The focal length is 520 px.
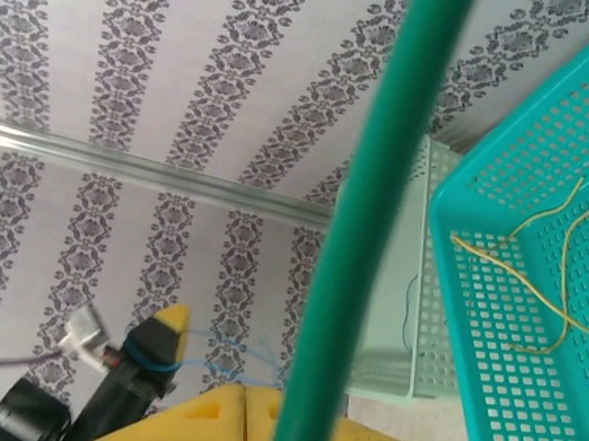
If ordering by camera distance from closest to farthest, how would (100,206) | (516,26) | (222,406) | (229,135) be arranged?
(222,406) < (516,26) < (229,135) < (100,206)

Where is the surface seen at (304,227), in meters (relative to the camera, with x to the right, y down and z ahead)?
(0.017, 0.014, 1.016)

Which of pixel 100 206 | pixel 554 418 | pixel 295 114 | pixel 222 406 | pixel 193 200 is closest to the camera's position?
pixel 222 406

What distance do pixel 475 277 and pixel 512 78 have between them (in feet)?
0.836

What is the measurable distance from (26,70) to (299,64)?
0.383 meters

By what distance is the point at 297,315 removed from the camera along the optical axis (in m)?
0.952

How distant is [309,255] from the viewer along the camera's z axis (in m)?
1.002

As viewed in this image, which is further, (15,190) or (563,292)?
(15,190)

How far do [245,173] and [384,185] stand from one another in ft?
2.888

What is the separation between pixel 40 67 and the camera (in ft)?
2.235

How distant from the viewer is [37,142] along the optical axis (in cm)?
83.4

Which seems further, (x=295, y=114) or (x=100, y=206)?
(x=100, y=206)

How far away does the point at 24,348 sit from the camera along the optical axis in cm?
74.6

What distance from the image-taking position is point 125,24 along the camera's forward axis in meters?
0.599

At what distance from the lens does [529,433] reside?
18.35 inches

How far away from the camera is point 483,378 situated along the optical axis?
0.489 meters

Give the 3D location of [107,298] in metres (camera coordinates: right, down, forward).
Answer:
(-0.306, 0.128, 0.821)

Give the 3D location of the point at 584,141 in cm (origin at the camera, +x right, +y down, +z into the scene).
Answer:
(26.9, -7.4, 50.6)

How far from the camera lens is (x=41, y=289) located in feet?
2.568

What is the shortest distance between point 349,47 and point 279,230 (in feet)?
1.476

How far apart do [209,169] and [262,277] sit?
21.8 centimetres

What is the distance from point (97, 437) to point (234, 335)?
0.414 metres

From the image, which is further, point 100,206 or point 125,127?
point 100,206
